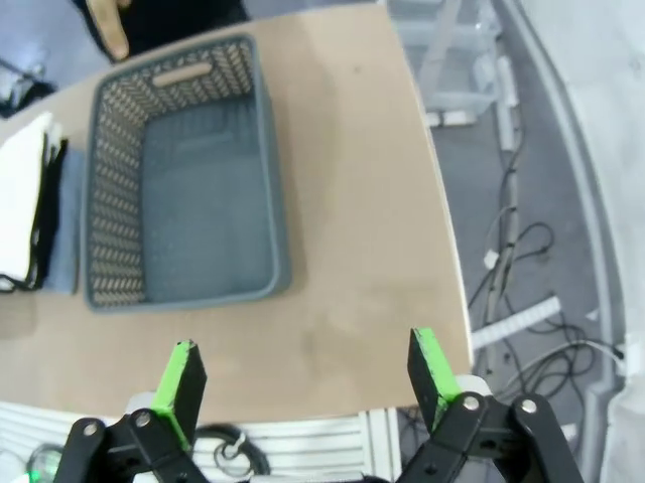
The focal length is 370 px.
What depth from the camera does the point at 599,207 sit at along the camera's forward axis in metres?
1.242

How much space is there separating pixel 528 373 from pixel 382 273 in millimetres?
1154

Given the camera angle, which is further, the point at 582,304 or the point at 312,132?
the point at 582,304

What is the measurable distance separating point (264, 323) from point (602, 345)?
4.836 feet

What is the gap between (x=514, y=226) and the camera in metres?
1.301

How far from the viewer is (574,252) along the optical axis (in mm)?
1259

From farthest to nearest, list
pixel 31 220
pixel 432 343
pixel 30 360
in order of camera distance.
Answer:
pixel 30 360 → pixel 31 220 → pixel 432 343

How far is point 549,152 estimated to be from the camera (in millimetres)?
1333

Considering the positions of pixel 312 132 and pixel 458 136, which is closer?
pixel 312 132

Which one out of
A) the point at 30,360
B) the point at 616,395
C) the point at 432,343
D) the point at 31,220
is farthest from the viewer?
the point at 616,395

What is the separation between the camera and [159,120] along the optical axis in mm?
492

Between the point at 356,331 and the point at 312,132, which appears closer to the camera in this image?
the point at 356,331

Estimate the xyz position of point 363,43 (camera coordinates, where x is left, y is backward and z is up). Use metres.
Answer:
(-0.062, -0.488, 0.310)

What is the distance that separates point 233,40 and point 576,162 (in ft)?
5.070

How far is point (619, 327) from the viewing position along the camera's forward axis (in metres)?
1.141

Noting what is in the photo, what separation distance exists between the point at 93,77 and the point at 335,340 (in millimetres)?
623

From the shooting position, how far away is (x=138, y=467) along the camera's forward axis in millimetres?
82

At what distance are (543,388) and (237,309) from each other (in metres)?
1.321

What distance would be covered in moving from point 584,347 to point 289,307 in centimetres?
138.9

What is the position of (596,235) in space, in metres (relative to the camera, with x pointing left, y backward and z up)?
(-1.162, -1.244, 0.060)

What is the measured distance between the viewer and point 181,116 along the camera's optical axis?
0.489 metres

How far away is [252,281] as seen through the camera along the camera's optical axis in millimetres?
442

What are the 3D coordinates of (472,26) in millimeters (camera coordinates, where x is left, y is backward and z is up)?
(-663, -1307, 986)
